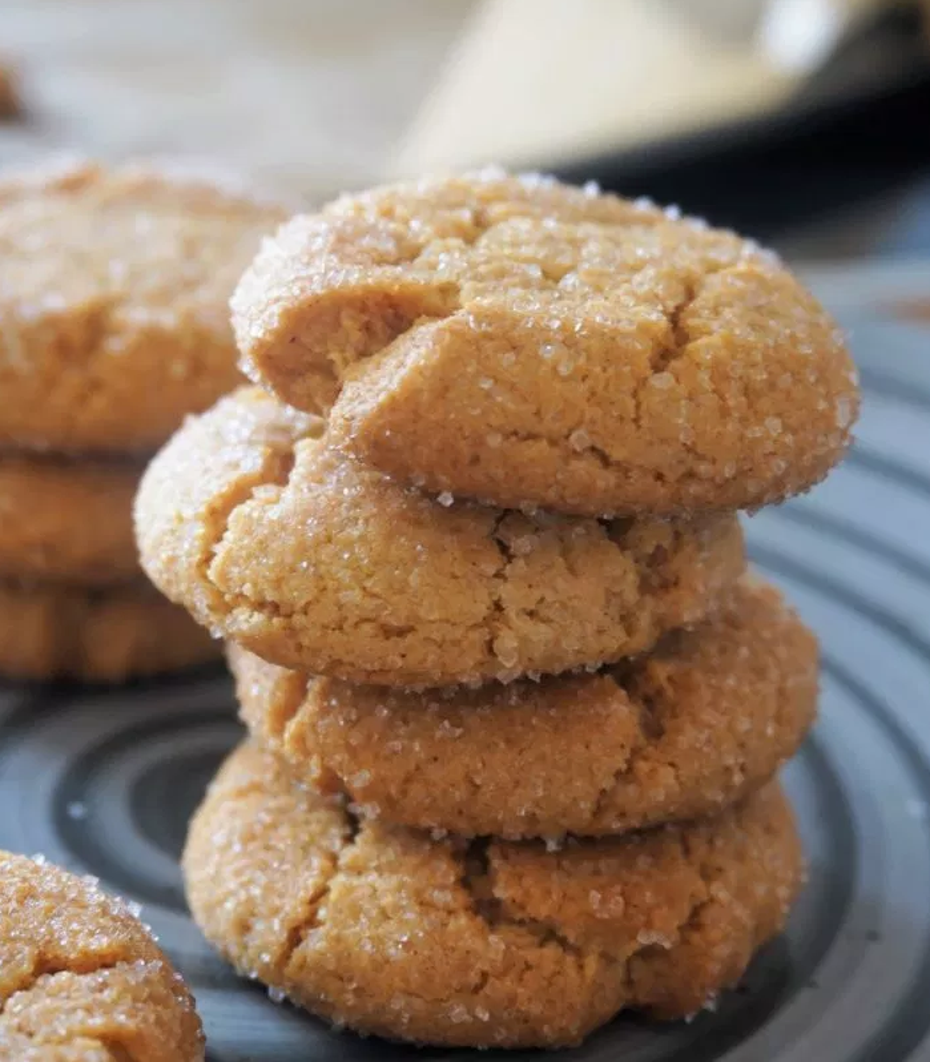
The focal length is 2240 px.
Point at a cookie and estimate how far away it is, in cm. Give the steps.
Position in the image: (551, 346)
Edges: (237, 288), (854, 405)
Size in the image = sqrt((854 - 237)^2 + (405 - 288)^2) = 628 px
True size: about 6.9 cm
Distance from the camera = focal length * true size / size in the image = 2240 * 6.9 / 628 = 24.6 cm
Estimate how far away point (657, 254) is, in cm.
26.3
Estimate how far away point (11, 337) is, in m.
0.32
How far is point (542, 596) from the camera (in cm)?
24.9
